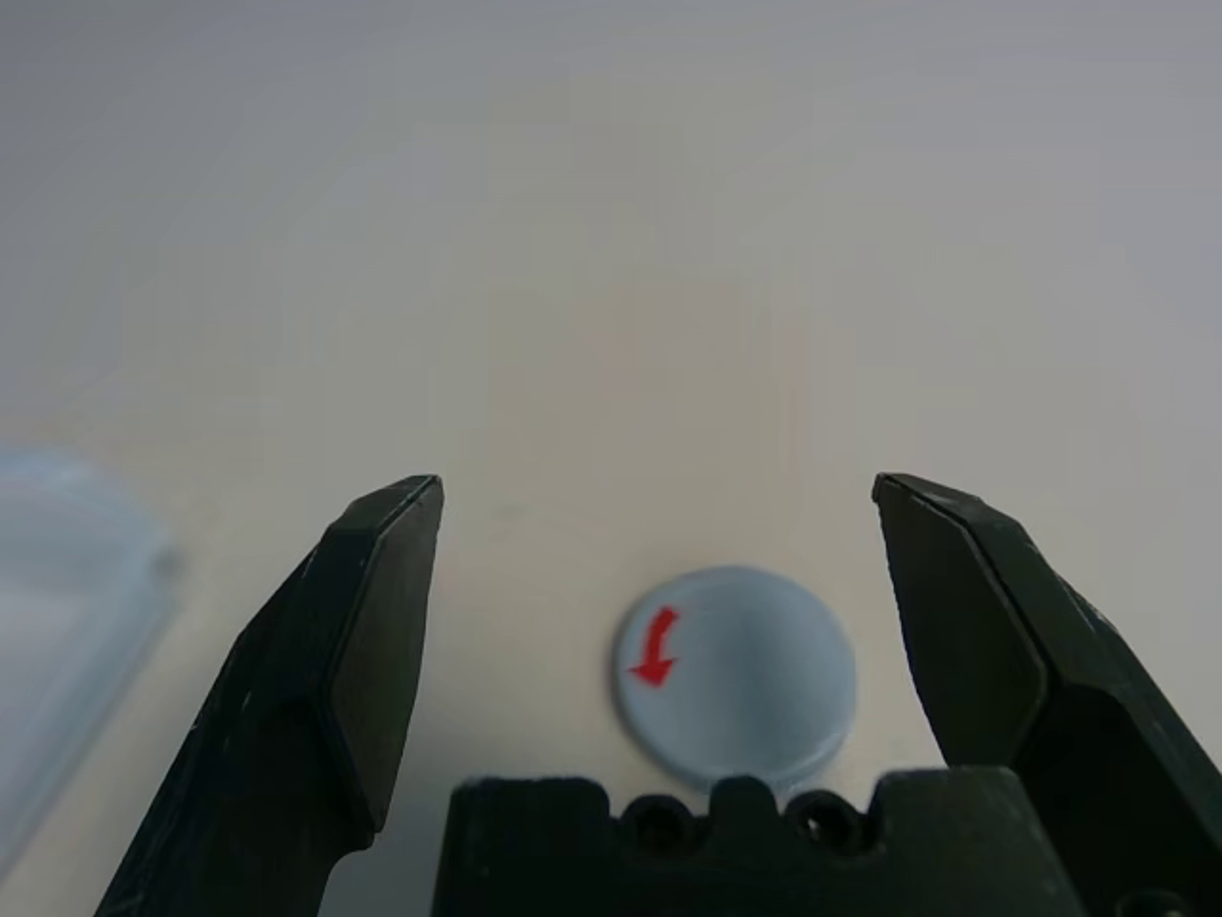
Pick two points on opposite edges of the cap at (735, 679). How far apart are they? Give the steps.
Real size ≈ 4.9 cm
Endpoints: (610, 676), (856, 682)
Size in the image = √((856 - 610)² + (682 - 676)²) = 246 px
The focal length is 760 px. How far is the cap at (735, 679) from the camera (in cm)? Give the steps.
Depth = focal length · real size / size in the image = 760 · 4.9 / 246 = 15.1 cm
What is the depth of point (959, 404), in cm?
19.9
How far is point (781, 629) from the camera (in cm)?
15.7
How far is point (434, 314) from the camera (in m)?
0.250
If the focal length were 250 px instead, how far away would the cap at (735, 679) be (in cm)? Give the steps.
Depth = focal length · real size / size in the image = 250 · 4.9 / 246 = 5.0 cm
